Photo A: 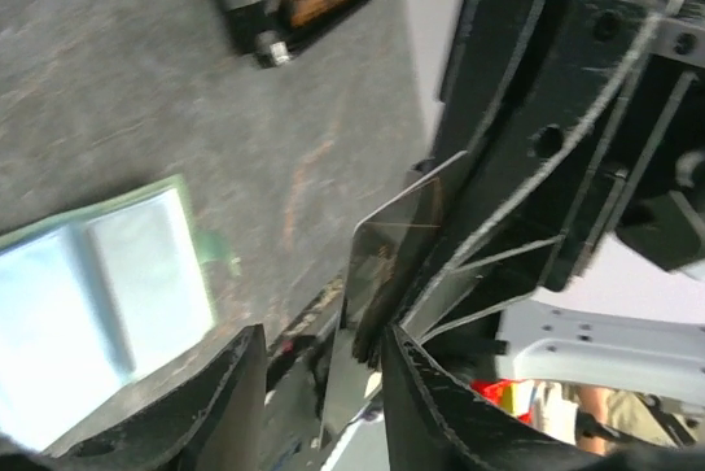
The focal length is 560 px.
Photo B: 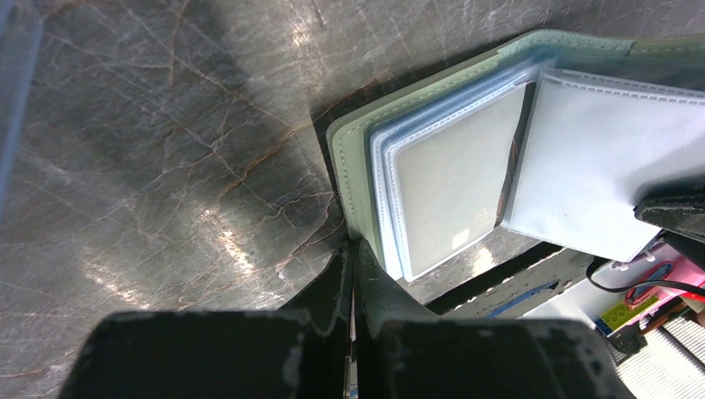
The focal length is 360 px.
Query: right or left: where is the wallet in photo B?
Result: right
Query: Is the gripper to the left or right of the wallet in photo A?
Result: right
